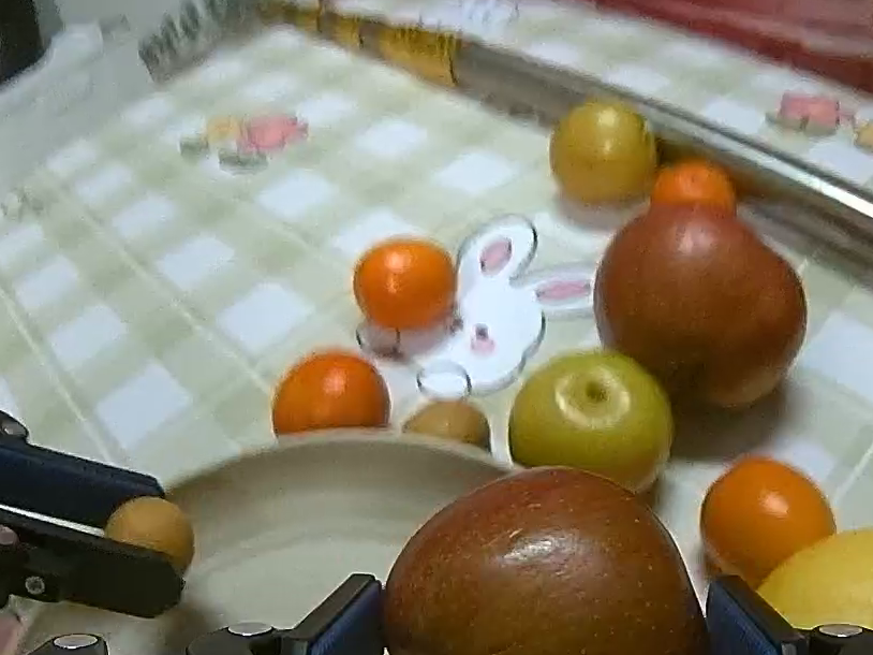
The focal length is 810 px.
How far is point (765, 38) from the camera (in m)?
0.625
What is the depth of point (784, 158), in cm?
32.0
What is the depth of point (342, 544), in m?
0.234
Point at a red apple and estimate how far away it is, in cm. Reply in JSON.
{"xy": [547, 621], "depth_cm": 12.3}
